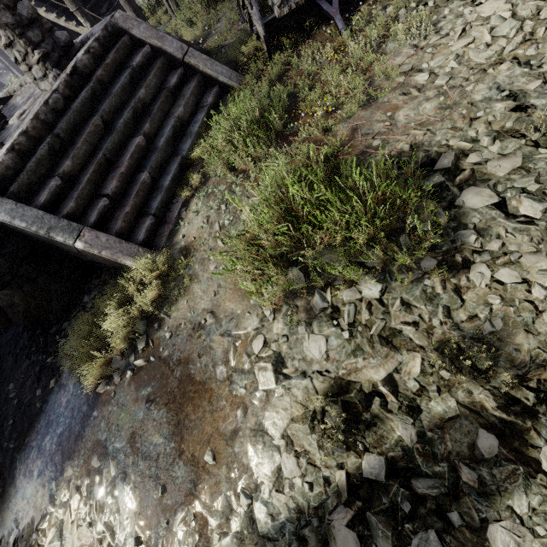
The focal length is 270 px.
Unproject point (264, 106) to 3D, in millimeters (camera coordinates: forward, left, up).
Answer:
(3963, 130, 2421)

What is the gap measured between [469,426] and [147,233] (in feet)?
13.2

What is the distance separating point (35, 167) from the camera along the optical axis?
3656 mm

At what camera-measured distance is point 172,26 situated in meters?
8.79

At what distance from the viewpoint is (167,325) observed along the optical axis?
10.5 ft

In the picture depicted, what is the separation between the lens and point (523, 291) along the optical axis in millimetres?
1876

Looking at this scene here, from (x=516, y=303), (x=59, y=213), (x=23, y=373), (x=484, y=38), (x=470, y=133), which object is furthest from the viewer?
(x=23, y=373)

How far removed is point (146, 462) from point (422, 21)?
18.9 feet

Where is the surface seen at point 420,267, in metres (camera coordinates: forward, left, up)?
(2.24, -1.20, 0.05)

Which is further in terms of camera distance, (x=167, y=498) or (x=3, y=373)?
(x=3, y=373)

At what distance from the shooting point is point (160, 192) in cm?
410

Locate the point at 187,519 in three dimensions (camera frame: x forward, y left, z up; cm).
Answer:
(219, 69, -197)

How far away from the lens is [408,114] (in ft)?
9.79

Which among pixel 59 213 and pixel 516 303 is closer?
pixel 516 303

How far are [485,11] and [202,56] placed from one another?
13.4 ft

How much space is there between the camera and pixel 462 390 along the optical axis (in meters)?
1.71

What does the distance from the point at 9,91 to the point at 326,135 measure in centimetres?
820

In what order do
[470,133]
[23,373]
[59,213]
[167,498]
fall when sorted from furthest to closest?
1. [23,373]
2. [59,213]
3. [470,133]
4. [167,498]

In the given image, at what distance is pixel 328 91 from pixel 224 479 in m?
4.62

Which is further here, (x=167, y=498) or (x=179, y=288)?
(x=179, y=288)

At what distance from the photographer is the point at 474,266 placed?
6.77 feet

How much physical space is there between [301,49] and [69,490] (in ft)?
21.9

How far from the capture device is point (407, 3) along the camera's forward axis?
3.75m
